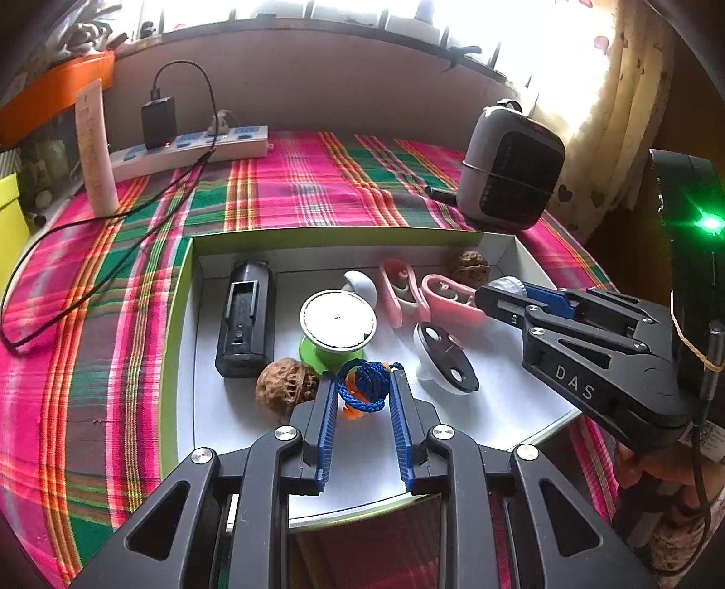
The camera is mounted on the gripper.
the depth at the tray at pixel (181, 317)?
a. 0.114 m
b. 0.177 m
a
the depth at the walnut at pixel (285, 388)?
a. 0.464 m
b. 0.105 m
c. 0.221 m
b
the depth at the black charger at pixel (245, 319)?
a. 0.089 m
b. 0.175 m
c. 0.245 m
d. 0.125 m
d
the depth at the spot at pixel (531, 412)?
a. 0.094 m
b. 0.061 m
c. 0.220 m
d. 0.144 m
d
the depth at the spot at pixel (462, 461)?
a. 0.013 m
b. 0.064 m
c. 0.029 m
b
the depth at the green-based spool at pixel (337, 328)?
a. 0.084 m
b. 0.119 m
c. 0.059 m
b
